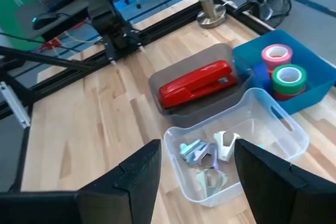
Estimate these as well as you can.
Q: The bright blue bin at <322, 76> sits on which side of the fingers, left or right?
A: right
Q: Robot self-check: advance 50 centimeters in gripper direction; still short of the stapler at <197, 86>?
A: no
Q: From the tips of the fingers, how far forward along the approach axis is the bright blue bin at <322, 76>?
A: approximately 279 millimeters
